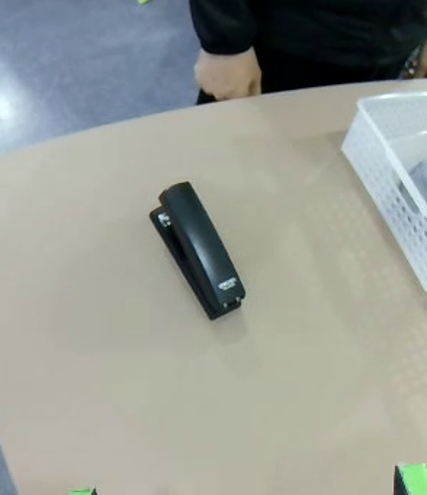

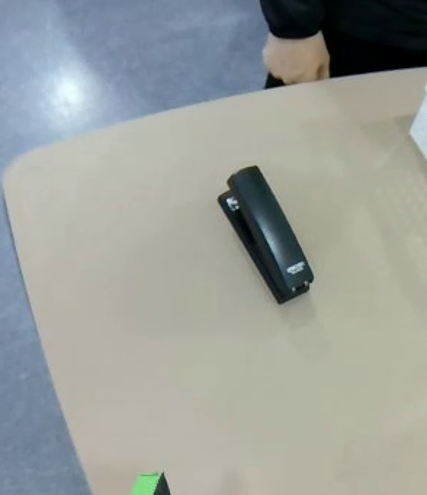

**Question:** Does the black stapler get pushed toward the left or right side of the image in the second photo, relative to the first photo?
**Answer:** Right

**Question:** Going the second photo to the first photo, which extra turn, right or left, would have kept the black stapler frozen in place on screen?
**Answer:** Left

